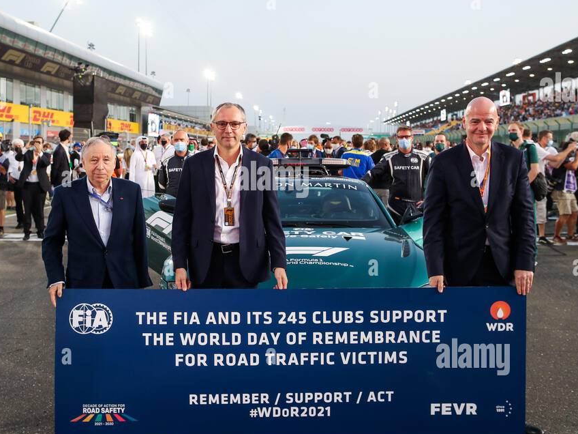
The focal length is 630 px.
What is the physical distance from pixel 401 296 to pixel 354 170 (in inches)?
309

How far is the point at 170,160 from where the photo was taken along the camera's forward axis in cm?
1053

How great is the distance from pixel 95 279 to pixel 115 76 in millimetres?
70108

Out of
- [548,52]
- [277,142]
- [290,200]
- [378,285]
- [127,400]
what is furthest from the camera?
[548,52]

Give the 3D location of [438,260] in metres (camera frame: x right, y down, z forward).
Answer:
(0.91, 0.26, 3.85)

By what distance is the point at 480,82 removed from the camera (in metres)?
60.3

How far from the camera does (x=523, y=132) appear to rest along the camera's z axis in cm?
901

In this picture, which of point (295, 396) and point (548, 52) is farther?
point (548, 52)

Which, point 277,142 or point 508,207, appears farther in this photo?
point 277,142

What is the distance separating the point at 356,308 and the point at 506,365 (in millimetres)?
918

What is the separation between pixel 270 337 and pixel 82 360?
3.47ft

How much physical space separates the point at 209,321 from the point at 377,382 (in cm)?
101

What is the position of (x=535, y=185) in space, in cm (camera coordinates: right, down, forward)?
(345, -45, 887)

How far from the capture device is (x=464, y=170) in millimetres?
3853

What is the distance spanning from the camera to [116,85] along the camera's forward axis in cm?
6887

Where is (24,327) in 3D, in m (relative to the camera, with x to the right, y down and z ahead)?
(-2.58, 1.07, 6.04)

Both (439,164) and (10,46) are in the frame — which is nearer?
(439,164)

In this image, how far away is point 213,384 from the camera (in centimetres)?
350

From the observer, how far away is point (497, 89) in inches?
2547

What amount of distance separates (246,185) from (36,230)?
1069 centimetres

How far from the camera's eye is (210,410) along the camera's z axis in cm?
351

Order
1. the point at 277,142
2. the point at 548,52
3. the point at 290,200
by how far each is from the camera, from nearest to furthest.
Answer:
the point at 290,200 → the point at 277,142 → the point at 548,52

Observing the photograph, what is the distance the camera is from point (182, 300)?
3.48 m
